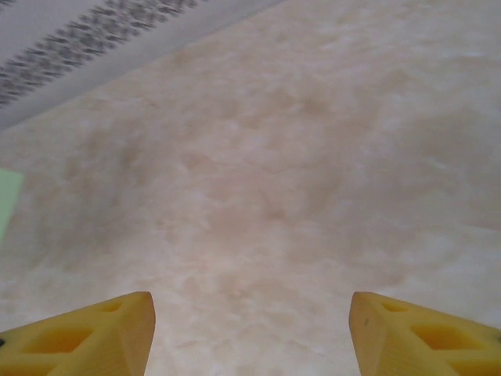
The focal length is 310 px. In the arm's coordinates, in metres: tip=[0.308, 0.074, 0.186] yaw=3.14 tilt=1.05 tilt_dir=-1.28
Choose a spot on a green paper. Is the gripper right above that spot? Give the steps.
Green paper: pixel (11, 180)
Going straight down, the gripper lands at: (357, 343)
Error right in the image: about -0.210 m
Error up in the image: about 0.110 m
Image right, in the arm's axes = (cos(yaw), sin(yaw)) = (cos(3.14), sin(3.14)) = (-1.000, 0.002)
Image up, in the arm's axes = (-sin(yaw), cos(yaw)) = (-0.002, -1.000)
Move = error right * image right + error up * image up = -0.210 * (-1.000, 0.002) + 0.110 * (-0.002, -1.000) = (0.210, -0.110) m
Target = tip + move = (0.308, 0.074) + (0.210, -0.110) = (0.518, -0.036) m
Distance to move = sqrt(0.210^2 + (-0.110)^2) = 0.237 m
Lined up (within 0.02 m)? 0.237 >= 0.02, so no
